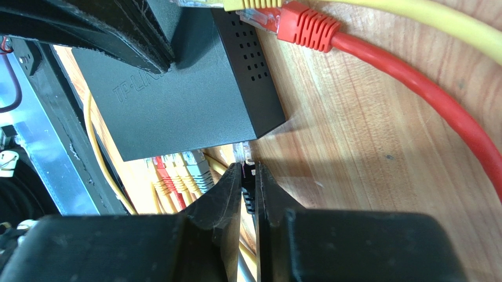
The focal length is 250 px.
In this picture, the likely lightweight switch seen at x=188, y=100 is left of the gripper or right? left
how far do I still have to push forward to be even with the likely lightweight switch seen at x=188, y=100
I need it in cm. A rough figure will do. 2
